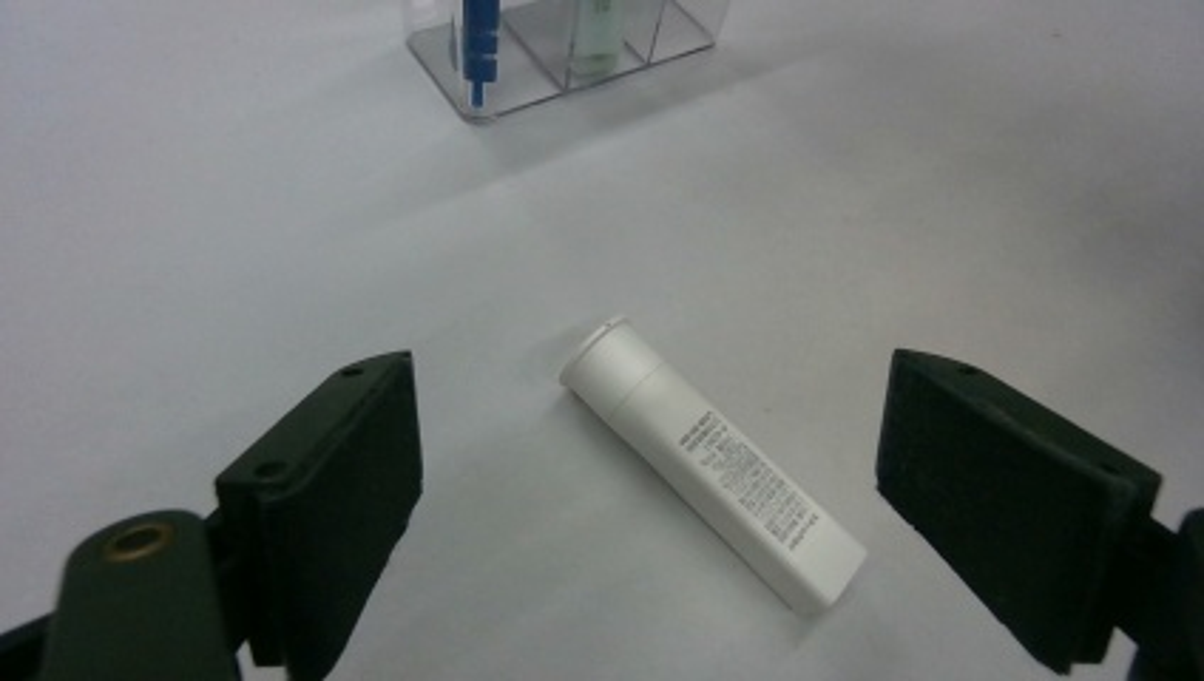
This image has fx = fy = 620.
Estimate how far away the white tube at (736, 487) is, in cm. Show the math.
Physical size ≈ 8.7 cm
Opposite edges: (586, 341), (842, 591)
Size in the image = √((842 - 586)² + (591 - 341)²) = 358 px
Depth = focal length × physical size / size in the image = 620 × 8.7 / 358 = 15.1 cm
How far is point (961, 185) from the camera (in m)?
0.26
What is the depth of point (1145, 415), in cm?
21.1
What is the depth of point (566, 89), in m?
0.24
